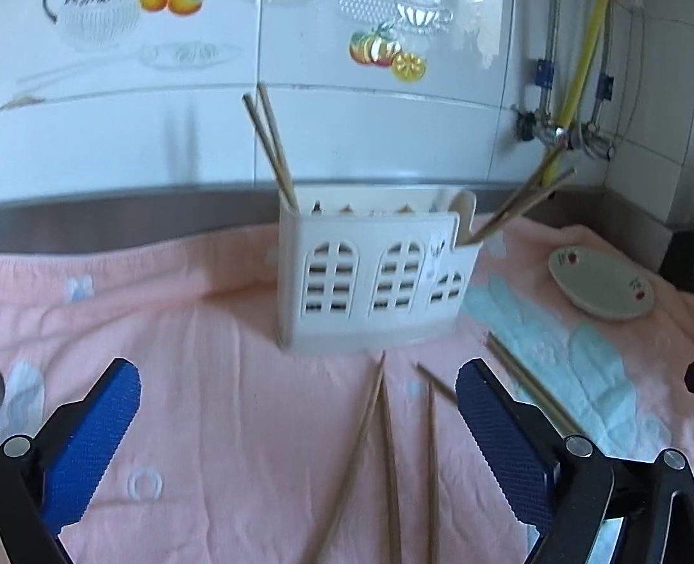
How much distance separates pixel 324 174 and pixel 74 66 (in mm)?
309

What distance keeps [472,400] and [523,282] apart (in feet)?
1.571

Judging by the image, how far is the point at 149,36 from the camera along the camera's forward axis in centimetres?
29.7

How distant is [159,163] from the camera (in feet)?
1.227

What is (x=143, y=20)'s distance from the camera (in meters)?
0.285

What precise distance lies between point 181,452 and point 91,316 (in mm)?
189

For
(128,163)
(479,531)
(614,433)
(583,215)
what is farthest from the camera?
(583,215)

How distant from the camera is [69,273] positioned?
36.0 cm

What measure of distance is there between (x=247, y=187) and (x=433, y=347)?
259mm

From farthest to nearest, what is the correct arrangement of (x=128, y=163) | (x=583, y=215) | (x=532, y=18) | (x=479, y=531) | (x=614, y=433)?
(x=583, y=215) → (x=532, y=18) → (x=128, y=163) → (x=614, y=433) → (x=479, y=531)

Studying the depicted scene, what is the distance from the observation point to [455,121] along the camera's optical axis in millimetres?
468

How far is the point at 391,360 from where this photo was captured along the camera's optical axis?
37.5 cm

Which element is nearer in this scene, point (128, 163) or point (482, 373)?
point (482, 373)

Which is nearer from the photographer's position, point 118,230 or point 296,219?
point 296,219

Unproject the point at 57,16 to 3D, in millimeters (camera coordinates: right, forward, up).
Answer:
(-280, 243, 261)

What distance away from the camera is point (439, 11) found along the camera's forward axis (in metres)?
0.380

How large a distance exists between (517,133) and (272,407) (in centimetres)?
48.7

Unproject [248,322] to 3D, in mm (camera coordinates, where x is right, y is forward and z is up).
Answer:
(-99, 393, -42)

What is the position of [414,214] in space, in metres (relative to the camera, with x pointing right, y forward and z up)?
(0.055, 0.315, 0.054)

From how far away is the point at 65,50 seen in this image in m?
0.267

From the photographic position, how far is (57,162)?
1.070 ft

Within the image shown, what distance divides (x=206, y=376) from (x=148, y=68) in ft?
1.002

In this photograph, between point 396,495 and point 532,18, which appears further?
point 532,18
